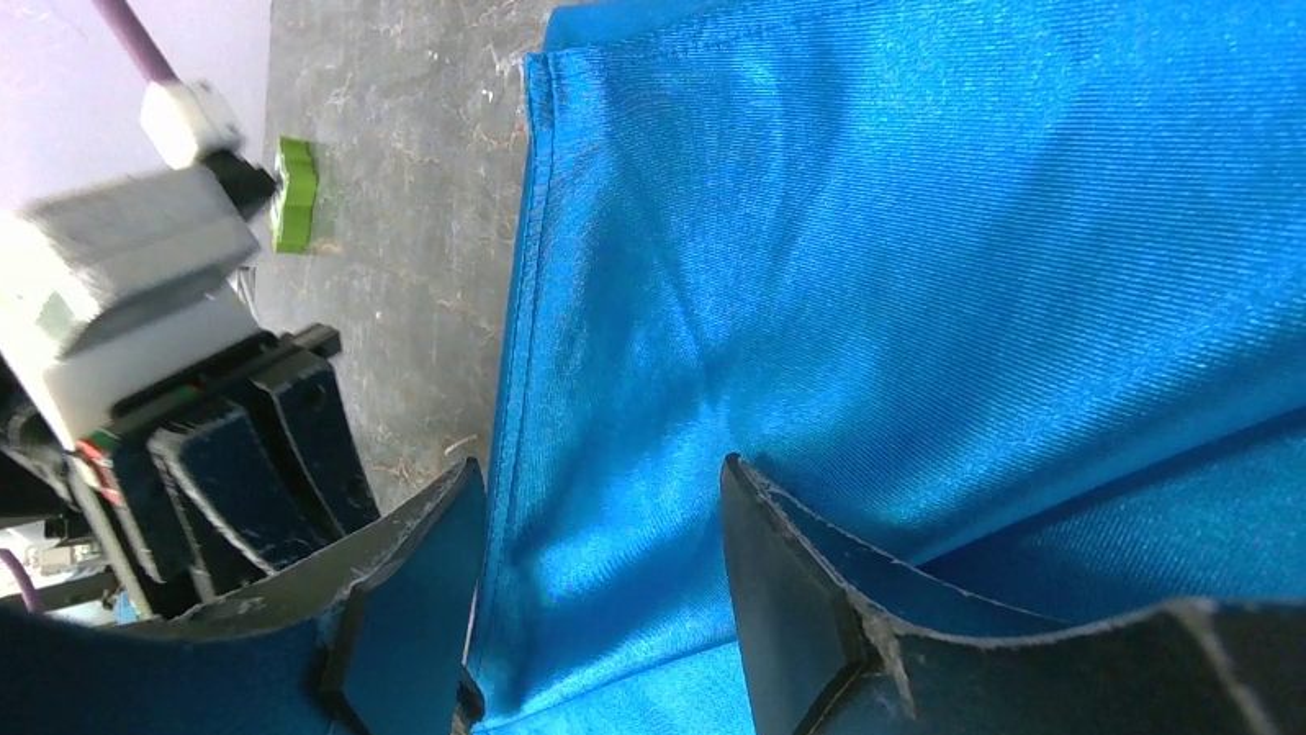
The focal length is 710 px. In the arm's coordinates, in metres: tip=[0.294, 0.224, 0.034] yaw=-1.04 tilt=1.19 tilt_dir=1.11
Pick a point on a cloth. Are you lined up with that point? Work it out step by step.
Cloth: pixel (914, 236)
Spot straight below the gripper: (694, 466)
Offset right in the image ≈ 0.056 m
Offset up in the image ≈ 0.044 m
Image right, in the arm's axes = (cos(yaw), sin(yaw)) = (cos(-1.04), sin(-1.04)) = (0.506, -0.862)
Image up, in the arm's axes = (-sin(yaw), cos(yaw)) = (0.862, 0.506)
Move = offset right × image right + offset up × image up = 0.056 × (0.506, -0.862) + 0.044 × (0.862, 0.506) = (0.066, -0.026) m
Goal = tip + move = (0.294, 0.224) + (0.066, -0.026) = (0.360, 0.198) m
Distance to move = √(0.066² + (-0.026)²) = 0.071 m
Lined up (within 0.02 m)? 0.071 ≥ 0.02, so no
